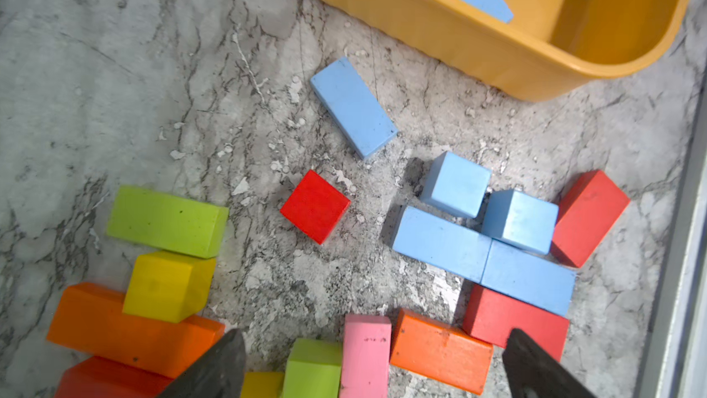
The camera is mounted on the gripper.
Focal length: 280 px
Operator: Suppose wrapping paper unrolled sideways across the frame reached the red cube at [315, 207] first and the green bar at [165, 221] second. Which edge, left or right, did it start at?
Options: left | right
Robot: right
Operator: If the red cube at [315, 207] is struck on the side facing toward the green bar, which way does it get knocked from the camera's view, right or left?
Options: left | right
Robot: right
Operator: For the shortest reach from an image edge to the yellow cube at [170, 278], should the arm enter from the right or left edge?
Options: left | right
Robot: left
